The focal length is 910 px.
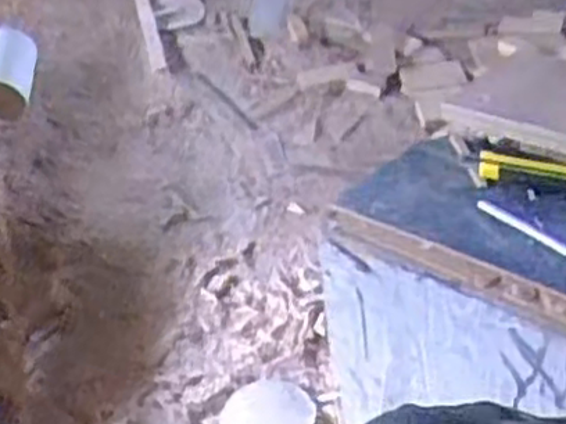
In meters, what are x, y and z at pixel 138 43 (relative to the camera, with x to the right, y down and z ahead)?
(-0.234, -0.272, 1.468)

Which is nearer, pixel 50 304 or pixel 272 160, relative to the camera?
pixel 50 304

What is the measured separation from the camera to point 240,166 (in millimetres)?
1251

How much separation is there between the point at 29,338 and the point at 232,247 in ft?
0.91

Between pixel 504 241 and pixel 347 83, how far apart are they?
2.238 feet

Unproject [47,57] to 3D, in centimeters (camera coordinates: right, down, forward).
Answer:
(-39.1, -25.7, 150.8)

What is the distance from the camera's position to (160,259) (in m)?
1.14

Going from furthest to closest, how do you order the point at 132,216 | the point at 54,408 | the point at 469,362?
1. the point at 132,216
2. the point at 54,408
3. the point at 469,362

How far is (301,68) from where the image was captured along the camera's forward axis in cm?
138.0

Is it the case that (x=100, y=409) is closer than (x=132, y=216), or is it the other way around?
(x=100, y=409)

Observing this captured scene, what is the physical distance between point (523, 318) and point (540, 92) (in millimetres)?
241

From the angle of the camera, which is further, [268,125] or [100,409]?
[268,125]

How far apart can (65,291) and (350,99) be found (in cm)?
49.9

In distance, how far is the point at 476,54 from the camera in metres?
1.36

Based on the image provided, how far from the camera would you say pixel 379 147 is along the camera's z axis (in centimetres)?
125.9

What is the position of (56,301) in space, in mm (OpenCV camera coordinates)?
(-268, 106, 1065)

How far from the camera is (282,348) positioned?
38.69 inches

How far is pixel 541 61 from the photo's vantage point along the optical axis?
872mm

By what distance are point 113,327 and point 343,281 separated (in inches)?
14.44

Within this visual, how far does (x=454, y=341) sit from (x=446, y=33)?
766 millimetres

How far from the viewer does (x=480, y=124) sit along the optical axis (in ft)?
2.66

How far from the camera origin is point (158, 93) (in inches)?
53.75

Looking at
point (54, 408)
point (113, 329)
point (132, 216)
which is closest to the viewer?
point (54, 408)
